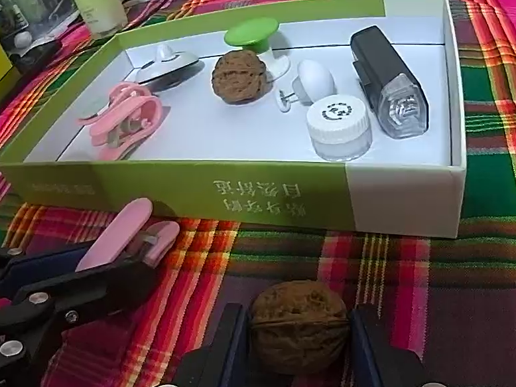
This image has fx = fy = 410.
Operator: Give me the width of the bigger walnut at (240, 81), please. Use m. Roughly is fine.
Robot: 0.03 m
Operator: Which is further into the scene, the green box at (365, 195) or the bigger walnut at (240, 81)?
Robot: the bigger walnut
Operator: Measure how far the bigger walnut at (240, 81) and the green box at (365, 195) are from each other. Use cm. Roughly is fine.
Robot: 11 cm
